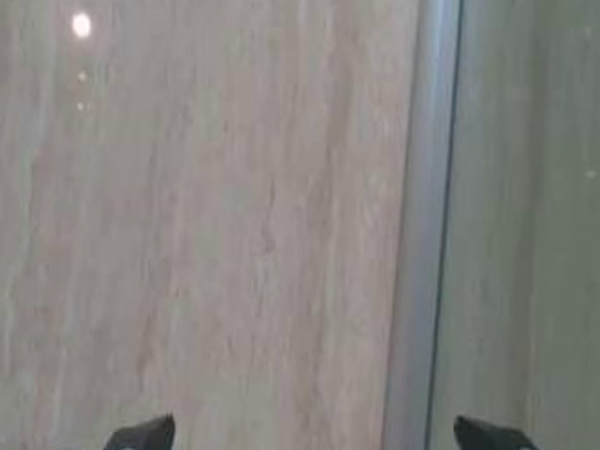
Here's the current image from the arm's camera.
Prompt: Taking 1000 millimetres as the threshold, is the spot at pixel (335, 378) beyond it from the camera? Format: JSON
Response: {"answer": false}

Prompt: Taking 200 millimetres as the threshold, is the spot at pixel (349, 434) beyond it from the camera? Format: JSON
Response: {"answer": true}

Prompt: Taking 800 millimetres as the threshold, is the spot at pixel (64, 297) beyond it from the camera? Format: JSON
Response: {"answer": false}

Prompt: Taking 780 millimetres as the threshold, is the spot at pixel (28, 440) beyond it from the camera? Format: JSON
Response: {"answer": false}

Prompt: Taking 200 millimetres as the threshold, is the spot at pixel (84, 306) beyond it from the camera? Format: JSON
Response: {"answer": true}

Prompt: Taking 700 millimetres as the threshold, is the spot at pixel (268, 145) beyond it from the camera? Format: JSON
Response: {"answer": false}

